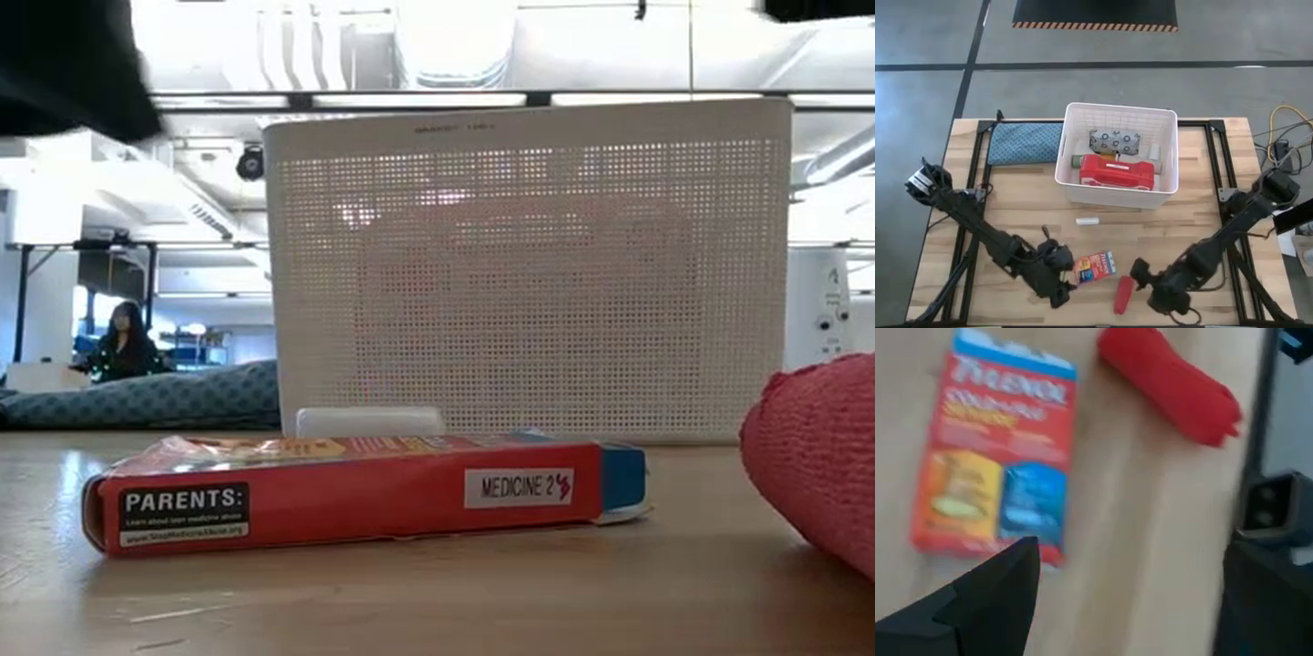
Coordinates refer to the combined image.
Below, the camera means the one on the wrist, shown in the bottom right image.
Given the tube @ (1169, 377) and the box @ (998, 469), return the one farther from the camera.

tube

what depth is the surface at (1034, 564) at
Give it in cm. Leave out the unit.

9.7

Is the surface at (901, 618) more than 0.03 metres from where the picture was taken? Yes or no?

yes

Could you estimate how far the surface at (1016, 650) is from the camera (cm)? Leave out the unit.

8.5

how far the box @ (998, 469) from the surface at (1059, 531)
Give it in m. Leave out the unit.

0.050

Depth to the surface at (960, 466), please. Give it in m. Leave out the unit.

0.201

